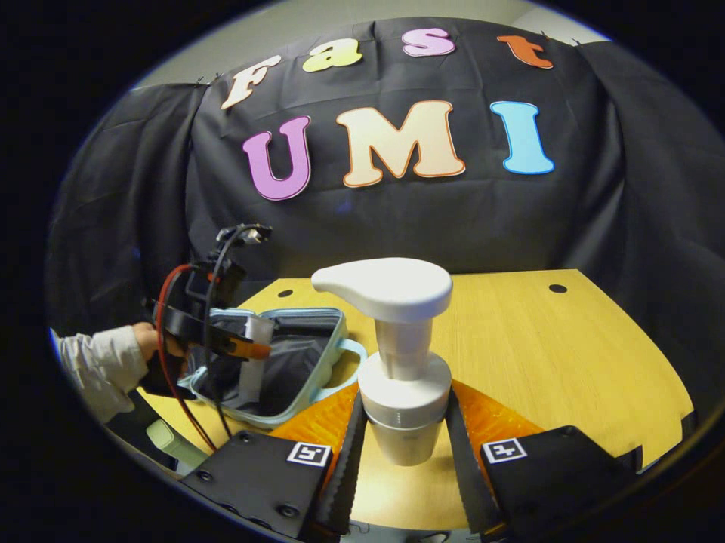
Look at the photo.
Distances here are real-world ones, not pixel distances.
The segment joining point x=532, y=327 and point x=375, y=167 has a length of 69.6 cm.
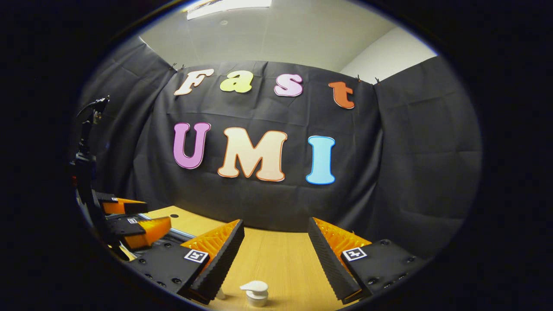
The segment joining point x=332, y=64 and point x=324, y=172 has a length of 259.0 cm.
